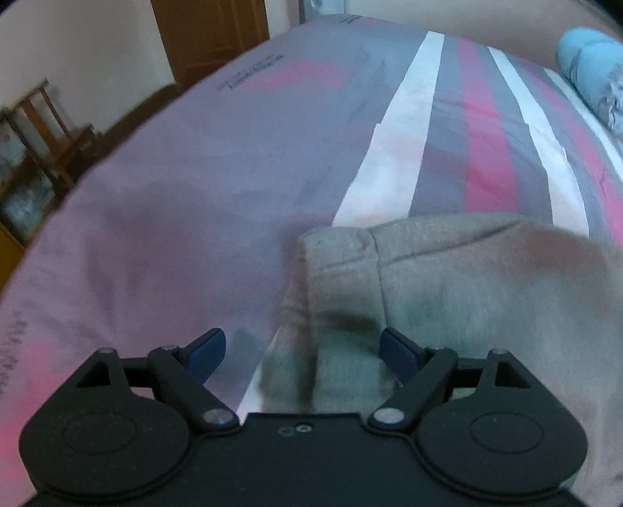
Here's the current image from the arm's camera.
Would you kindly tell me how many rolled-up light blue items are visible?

There is one rolled-up light blue item, at the right edge.

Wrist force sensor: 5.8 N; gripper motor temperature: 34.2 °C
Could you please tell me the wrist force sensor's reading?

5.8 N

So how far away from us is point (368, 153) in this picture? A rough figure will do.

0.28 metres

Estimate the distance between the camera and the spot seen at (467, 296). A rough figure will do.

0.17 metres

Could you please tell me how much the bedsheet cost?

I can't tell the bedsheet's price from a photo.

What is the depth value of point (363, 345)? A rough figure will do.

0.16 metres

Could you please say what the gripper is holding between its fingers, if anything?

The gripper's fingers are open and not gripping anything.

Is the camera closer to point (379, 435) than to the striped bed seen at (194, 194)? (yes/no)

yes

